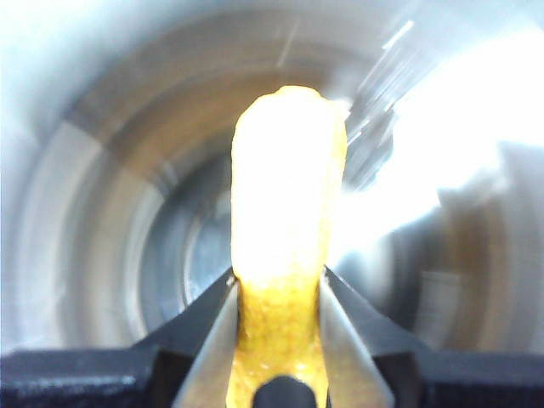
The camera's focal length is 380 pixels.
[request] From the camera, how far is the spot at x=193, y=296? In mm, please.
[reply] 247
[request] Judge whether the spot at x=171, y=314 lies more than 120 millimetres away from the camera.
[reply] yep
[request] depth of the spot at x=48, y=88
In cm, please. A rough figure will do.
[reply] 23
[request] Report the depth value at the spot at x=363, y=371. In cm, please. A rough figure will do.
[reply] 9
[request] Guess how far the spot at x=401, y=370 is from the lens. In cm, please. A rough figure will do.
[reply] 7
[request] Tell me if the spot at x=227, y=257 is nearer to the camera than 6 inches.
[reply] nope
